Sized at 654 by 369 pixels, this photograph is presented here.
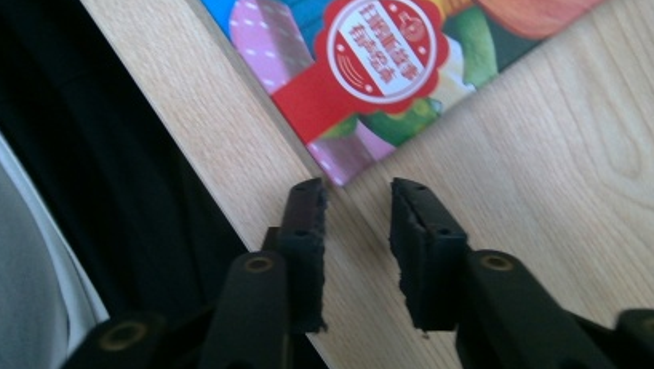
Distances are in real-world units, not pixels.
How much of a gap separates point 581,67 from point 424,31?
5.1 cm

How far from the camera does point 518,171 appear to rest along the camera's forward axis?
0.111 metres

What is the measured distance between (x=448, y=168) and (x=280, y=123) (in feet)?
0.181

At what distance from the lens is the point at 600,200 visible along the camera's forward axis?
11.2 centimetres

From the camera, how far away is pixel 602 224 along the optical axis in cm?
11.2

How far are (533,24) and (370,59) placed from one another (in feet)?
0.171

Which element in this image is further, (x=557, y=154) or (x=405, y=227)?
(x=557, y=154)

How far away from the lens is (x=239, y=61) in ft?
0.355

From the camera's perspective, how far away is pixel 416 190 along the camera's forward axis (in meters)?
0.085

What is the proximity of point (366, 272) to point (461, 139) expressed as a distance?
5.2 cm

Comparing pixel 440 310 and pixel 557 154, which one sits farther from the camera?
pixel 557 154

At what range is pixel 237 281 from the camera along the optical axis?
63 millimetres

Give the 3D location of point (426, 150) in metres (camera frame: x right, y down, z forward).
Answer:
(0.032, -0.011, 0.110)

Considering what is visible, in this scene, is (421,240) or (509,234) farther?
(509,234)

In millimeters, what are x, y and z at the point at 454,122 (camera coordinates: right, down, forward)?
(40, -20, 109)

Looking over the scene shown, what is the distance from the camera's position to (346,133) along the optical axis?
0.107 meters

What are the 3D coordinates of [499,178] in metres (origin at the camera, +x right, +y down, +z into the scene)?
(0.055, -0.002, 0.111)

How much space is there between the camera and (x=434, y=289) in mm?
71

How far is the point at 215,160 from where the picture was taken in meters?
0.111

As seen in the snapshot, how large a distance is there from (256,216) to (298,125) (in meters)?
0.032
